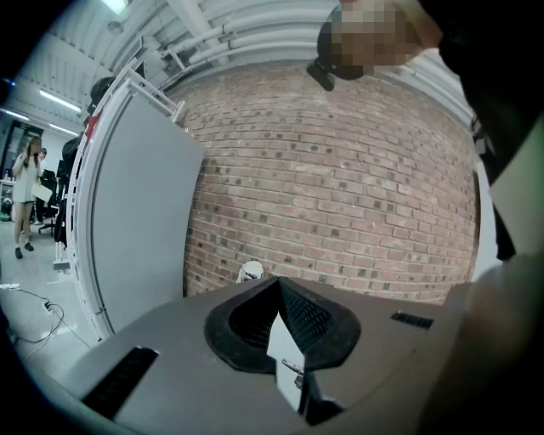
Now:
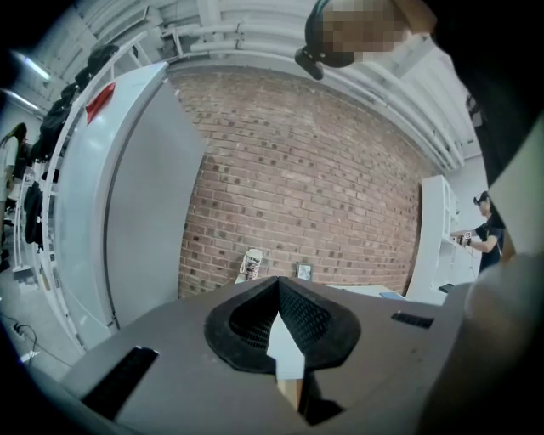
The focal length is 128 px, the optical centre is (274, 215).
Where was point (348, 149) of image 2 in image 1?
[377, 128]
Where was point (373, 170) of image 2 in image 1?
[416, 152]
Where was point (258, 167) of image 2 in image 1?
[261, 163]
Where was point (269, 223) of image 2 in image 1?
[274, 229]
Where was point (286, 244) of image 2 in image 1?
[298, 257]
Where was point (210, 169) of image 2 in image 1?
[212, 172]
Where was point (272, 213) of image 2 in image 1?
[278, 217]
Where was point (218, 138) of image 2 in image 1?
[219, 138]
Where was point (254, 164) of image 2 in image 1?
[256, 160]
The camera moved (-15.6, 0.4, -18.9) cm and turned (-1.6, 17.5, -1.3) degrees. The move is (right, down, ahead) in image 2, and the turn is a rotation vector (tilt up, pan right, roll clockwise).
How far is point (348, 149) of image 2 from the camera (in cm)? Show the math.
Match in image 1: (377, 128)
Lens distortion: too large to triangulate
Estimated depth: about 87.6 cm
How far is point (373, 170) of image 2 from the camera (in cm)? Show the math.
Match in image 1: (416, 152)
Lens distortion: too large to triangulate
Estimated depth: about 90.2 cm
